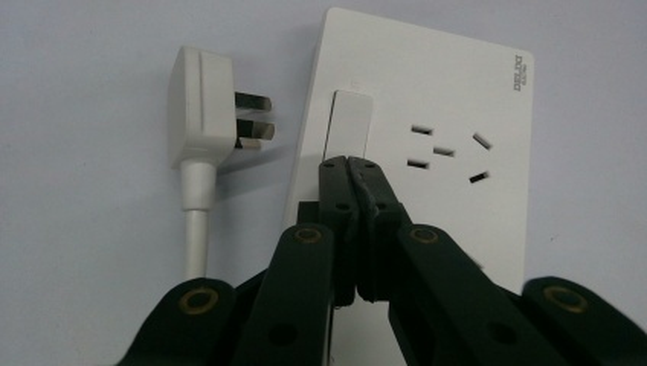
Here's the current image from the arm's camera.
Operator: At which pixel can you see the white plug, and how far away, in m? Answer in JSON.
Robot: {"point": [202, 115], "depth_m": 0.101}
Operator: Is the point at (55, 284) nearer than 0.05 m to the camera or not? Answer in JSON.
Robot: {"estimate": false}
Operator: Does the photo show a socket? Answer in JSON.
Robot: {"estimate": true}
Operator: Check: the point at (174, 209) nearer than 0.062 m to camera? Answer in JSON.
Robot: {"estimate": false}
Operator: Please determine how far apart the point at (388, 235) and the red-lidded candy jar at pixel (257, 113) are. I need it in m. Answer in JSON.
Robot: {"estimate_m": null}
